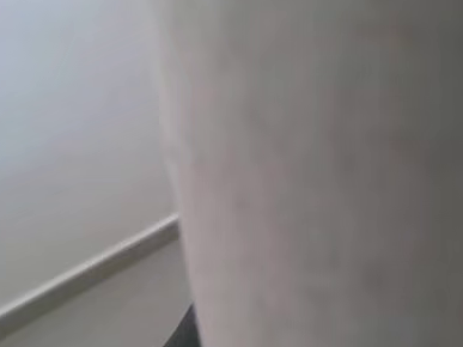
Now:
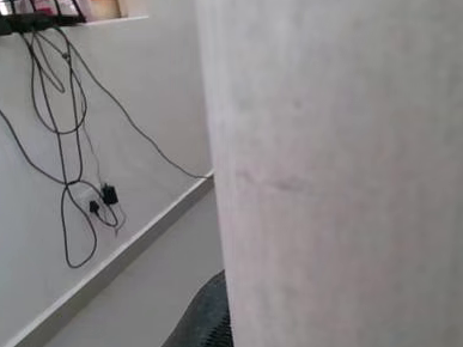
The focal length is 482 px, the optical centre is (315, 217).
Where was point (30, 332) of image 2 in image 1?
[174, 221]
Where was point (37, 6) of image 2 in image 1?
out of view
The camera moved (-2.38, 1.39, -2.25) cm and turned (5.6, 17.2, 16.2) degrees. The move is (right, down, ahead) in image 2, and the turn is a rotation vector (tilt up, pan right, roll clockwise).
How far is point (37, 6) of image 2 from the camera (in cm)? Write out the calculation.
Match in image 1: out of view, so can't triangulate
Depth ≈ 114.1 cm
